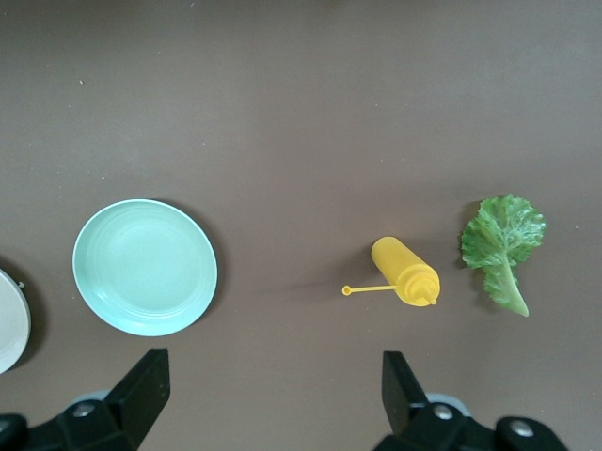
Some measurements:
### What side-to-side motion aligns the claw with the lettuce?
289 mm right

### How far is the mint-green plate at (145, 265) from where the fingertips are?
417 mm

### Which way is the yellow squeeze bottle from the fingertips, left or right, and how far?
128 mm right

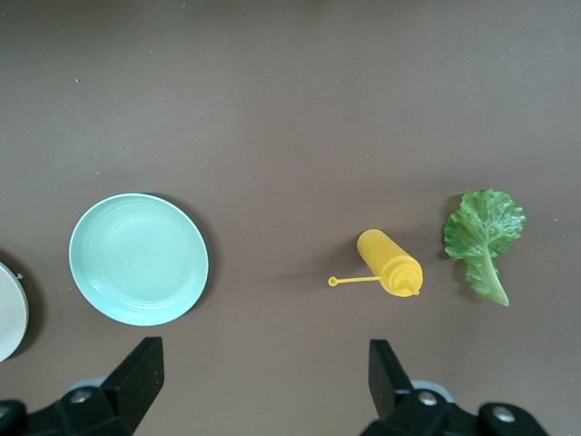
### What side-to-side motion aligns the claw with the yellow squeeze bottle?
126 mm right

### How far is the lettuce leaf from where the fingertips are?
445 mm

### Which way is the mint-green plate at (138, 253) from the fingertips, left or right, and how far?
215 mm left

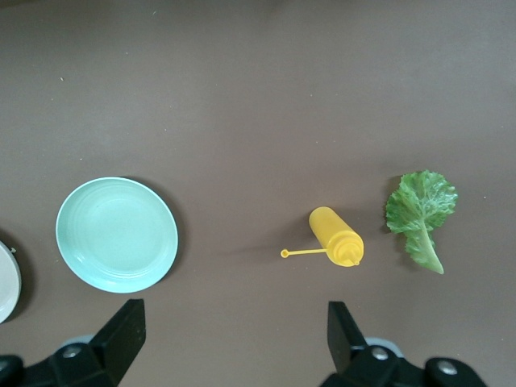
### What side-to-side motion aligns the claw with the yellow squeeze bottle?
116 mm right

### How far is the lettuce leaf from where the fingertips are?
440 mm

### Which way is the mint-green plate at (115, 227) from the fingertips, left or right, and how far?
229 mm left

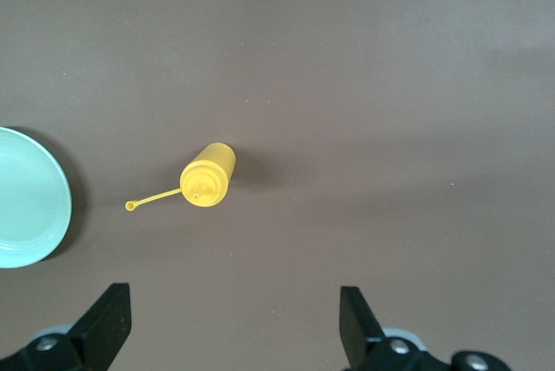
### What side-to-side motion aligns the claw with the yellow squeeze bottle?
41 mm left

